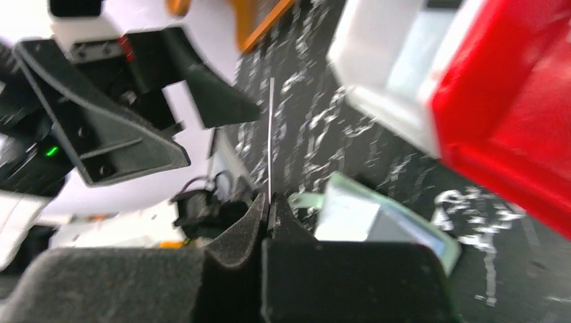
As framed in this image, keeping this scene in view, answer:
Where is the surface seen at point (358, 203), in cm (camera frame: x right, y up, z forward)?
(8.0, -4.3, 32.1)

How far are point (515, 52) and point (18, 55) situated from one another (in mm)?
305

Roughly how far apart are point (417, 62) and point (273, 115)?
29.2 centimetres

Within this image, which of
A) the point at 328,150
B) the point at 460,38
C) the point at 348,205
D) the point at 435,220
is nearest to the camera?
the point at 460,38

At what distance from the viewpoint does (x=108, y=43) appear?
0.237 m

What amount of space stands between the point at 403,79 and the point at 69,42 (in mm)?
291

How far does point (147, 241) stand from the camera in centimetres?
46.7

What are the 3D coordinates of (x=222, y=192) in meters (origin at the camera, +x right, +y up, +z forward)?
(-0.162, -0.072, 0.744)

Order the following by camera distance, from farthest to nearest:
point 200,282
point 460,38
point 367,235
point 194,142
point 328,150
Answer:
1. point 194,142
2. point 328,150
3. point 367,235
4. point 460,38
5. point 200,282

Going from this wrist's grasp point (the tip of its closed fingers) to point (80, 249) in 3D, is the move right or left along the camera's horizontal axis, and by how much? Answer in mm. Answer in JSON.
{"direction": "left", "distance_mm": 16}

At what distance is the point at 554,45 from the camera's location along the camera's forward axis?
7.39 inches

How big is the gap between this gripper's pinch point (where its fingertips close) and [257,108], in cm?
12.8

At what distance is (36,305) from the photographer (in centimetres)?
2.9

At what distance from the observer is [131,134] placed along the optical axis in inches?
7.49

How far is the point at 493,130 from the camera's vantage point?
21.5cm

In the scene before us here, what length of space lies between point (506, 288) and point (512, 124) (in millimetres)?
119

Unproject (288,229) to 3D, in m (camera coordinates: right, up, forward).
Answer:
(0.001, -0.020, 0.092)

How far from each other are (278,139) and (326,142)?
133 mm

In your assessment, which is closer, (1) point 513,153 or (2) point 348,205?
(1) point 513,153

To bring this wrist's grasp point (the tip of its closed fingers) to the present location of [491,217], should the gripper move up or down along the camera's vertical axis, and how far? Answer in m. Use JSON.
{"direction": "down", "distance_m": 0.023}

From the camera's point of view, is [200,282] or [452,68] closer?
[200,282]

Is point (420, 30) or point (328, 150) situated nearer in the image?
point (420, 30)

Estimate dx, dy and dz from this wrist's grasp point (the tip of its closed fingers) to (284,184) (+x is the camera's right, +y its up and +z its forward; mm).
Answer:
(5, -16, 339)

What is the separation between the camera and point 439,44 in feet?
0.846

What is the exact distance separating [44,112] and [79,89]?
120 mm

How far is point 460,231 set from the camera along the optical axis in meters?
0.241

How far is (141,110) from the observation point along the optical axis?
0.259m
